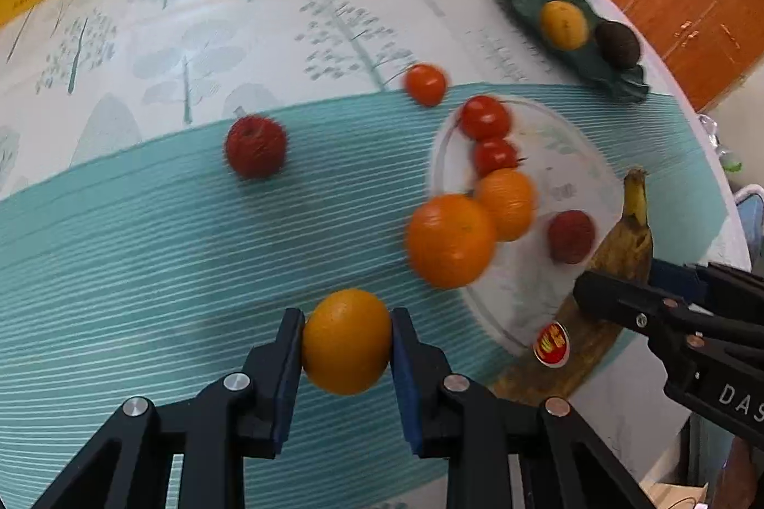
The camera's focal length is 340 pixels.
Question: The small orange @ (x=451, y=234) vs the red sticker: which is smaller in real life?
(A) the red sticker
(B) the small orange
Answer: (A) the red sticker

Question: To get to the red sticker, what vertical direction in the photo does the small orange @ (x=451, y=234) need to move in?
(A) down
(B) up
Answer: (A) down

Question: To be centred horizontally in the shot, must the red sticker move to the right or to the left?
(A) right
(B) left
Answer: (B) left

